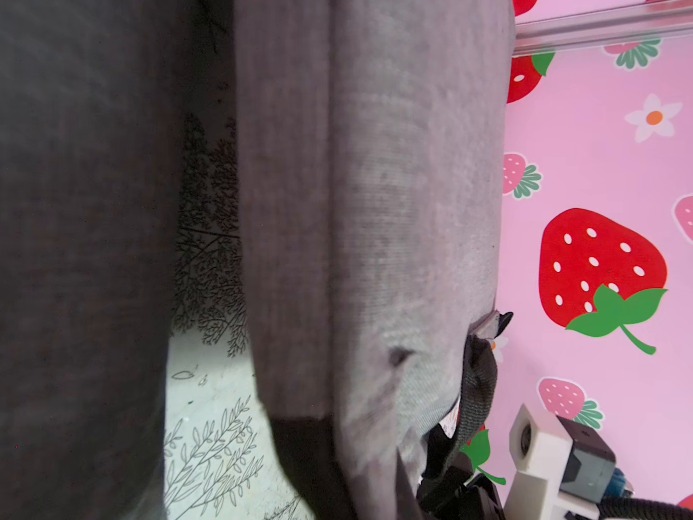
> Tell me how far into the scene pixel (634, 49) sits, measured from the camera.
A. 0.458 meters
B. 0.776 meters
A
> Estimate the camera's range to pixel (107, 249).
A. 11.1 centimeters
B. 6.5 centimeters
B
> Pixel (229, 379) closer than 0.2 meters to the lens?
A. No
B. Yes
B
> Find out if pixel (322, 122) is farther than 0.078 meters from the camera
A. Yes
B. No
B
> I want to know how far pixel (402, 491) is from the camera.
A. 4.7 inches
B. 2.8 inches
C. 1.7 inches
B
